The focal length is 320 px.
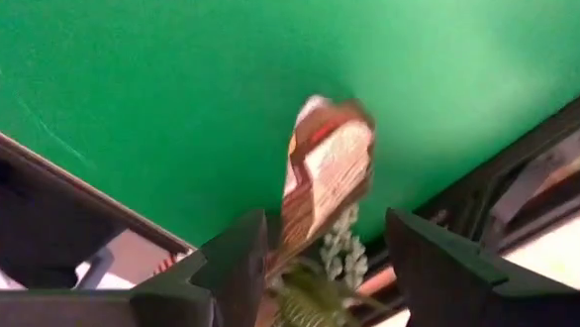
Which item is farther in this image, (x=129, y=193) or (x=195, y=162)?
(x=129, y=193)

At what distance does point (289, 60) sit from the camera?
0.20 metres

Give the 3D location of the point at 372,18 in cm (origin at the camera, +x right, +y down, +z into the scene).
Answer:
(4.7, -8.3, 18.1)

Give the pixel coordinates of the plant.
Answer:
(310, 304)

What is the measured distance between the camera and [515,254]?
0.736 feet

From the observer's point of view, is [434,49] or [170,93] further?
[170,93]

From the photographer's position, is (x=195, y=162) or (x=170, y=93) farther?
(x=195, y=162)

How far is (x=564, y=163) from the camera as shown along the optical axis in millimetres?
193

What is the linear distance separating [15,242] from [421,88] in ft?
1.31

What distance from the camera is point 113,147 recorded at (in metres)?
0.25

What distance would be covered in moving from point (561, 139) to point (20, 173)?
40.8 centimetres

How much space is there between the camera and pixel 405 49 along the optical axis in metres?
0.19

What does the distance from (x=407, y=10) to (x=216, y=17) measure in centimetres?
11.1

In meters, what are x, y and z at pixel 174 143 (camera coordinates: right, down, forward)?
(-0.087, -0.015, 0.244)

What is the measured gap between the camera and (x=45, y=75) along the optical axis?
9.07 inches

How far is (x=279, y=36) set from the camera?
0.636ft

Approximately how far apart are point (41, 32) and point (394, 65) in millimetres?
229

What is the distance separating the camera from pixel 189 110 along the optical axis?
228 millimetres

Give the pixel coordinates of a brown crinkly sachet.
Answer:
(330, 157)
